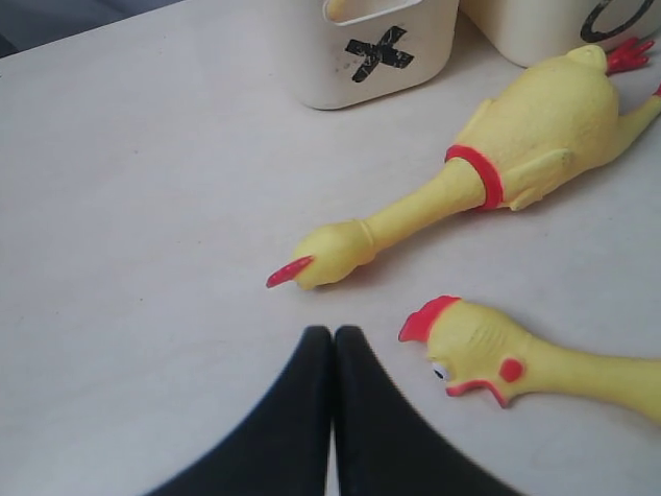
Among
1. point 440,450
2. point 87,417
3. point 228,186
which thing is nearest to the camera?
point 440,450

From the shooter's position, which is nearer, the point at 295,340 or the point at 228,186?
the point at 295,340

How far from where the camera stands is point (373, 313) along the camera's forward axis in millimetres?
360

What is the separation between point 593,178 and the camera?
0.391m

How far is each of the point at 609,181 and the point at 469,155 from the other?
12.2 cm

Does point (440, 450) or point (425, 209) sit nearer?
point (440, 450)

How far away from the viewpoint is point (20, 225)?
17.44 inches

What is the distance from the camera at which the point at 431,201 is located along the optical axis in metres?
0.346

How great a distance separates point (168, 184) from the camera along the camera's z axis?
444 millimetres

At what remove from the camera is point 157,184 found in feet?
1.461

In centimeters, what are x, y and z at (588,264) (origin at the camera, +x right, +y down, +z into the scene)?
(17.7, 1.1, 35.7)

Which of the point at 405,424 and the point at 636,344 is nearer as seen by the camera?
the point at 405,424

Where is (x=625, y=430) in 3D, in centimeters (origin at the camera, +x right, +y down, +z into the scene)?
(17.0, 10.5, 30.5)

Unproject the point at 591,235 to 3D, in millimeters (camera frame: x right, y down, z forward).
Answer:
(185, -9, 368)

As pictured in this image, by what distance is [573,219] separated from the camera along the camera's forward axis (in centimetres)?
37.6

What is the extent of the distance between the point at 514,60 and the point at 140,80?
1.191 ft

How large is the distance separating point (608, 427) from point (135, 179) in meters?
0.400

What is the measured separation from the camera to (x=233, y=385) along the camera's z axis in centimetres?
34.8

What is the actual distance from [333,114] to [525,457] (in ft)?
1.009

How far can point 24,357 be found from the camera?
379 mm

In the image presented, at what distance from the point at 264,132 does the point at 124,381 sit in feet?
0.772

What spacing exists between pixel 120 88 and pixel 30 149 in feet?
0.339

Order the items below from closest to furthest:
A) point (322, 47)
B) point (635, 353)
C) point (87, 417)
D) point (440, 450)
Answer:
point (440, 450) → point (635, 353) → point (87, 417) → point (322, 47)
